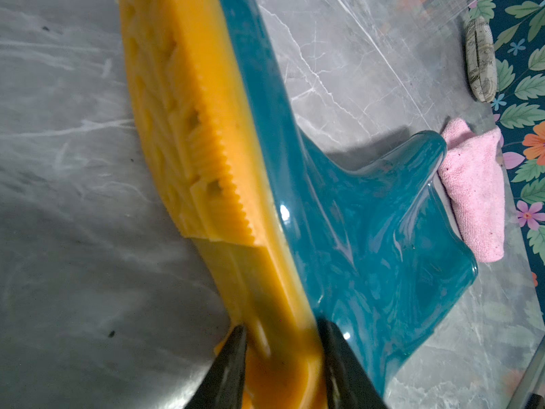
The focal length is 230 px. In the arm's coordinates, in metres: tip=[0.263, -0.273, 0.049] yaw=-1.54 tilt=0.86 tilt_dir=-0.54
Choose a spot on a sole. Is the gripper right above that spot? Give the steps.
Sole: at (270, 307)
Spot straight below the gripper: (289, 334)
Offset right in the image ≈ -0.018 m
Offset up in the image ≈ 0.015 m
Image right, in the arm's axes = (cos(yaw), sin(yaw)) = (cos(-1.54), sin(-1.54)) = (0.031, -1.000)
Image up, in the arm's axes = (-sin(yaw), cos(yaw)) = (1.000, 0.031)
Move = offset right × image right + offset up × image up = -0.018 × (0.031, -1.000) + 0.015 × (1.000, 0.031) = (0.014, 0.018) m
New position = tip + move = (0.263, -0.273) + (0.014, 0.018) = (0.277, -0.255) m
Distance to move = √(0.014² + 0.018²) = 0.023 m
Lined up (within 0.02 m)? 0.023 ≥ 0.02, so no
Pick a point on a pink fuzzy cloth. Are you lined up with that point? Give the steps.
Pink fuzzy cloth: at (470, 169)
Spot straight below the gripper: (289, 334)
Offset right in the image ≈ 0.309 m
Offset up in the image ≈ 0.139 m
Image right, in the arm's axes = (cos(yaw), sin(yaw)) = (cos(-1.54), sin(-1.54)) = (0.031, -1.000)
Image up, in the arm's axes = (-sin(yaw), cos(yaw)) = (1.000, 0.031)
Move = offset right × image right + offset up × image up = 0.309 × (0.031, -1.000) + 0.139 × (1.000, 0.031) = (0.149, -0.305) m
New position = tip + move = (0.263, -0.273) + (0.149, -0.305) = (0.412, -0.578) m
Distance to move = √(0.149² + (-0.305)²) = 0.339 m
Lined up (within 0.02 m)? 0.339 ≥ 0.02, so no
